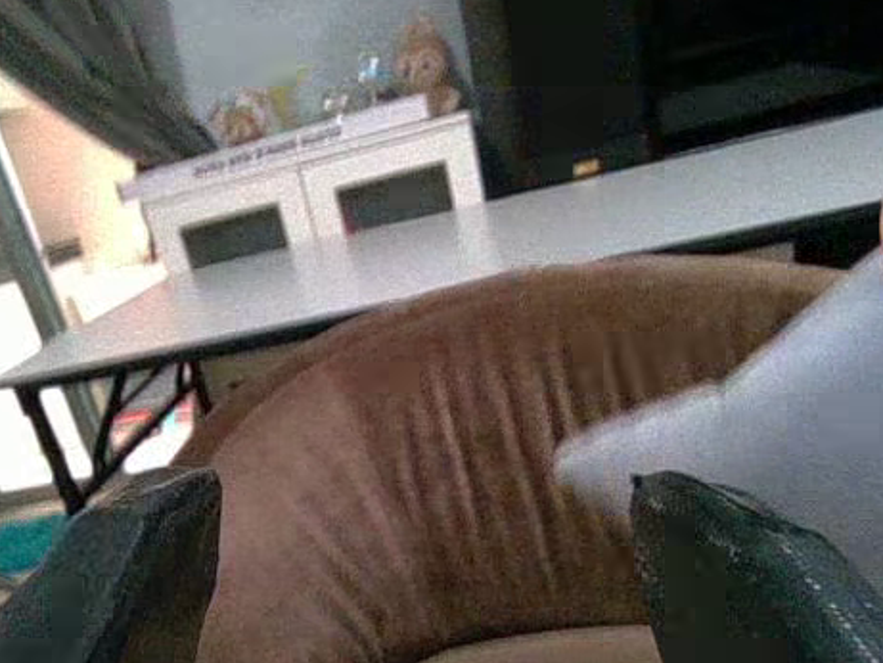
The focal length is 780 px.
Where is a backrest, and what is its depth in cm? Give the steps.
Pixel: (399, 524)
Opposite edges: (408, 306), (549, 629)
Apparent size = sqrt((549 - 408)^2 + (629 - 306)^2) = 352 px
Real size ≈ 37.4 cm
Distance = focal length * real size / apparent size = 780 * 37.4 / 352 = 82.9 cm
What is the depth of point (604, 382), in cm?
76.6
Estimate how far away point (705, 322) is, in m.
0.73
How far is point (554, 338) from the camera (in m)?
0.79
